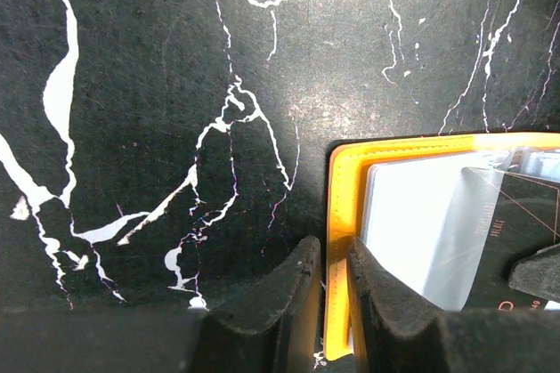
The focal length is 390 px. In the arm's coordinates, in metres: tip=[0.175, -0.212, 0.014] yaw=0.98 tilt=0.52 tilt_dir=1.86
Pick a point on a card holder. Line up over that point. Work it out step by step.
Card holder: pixel (345, 173)
Where the gripper would land: (330, 242)
Offset right in the picture ≈ 0.006 m
Offset up in the picture ≈ 0.029 m
Picture right, in the arm's axes = (cos(yaw), sin(yaw)) = (cos(0.98), sin(0.98)) = (0.557, 0.830)
Picture up, in the arm's axes = (-sin(yaw), cos(yaw)) = (-0.830, 0.557)
Move = offset right · picture right + offset up · picture up = 0.006 · (0.557, 0.830) + 0.029 · (-0.830, 0.557) = (-0.021, 0.021) m
Target = tip + move = (0.175, -0.212) + (-0.021, 0.021) = (0.154, -0.191) m
Length of the move = √((-0.021)² + 0.021²) = 0.030 m
Lined up to begin with (within 0.02 m)? 0.030 ≥ 0.02, so no
